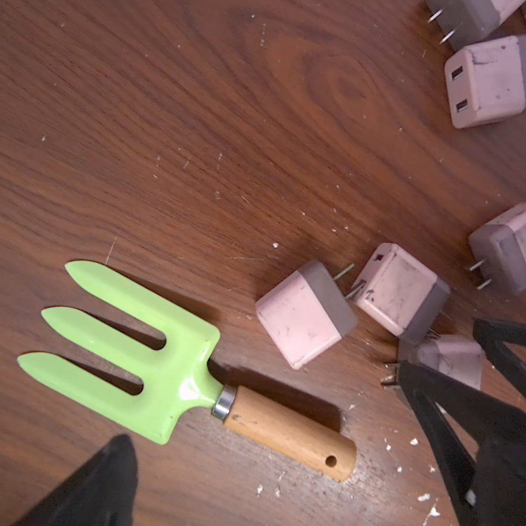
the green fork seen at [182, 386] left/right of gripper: Left
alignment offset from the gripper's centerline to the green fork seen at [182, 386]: 0.07 m left / 0.07 m down
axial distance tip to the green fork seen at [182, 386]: 0.08 m
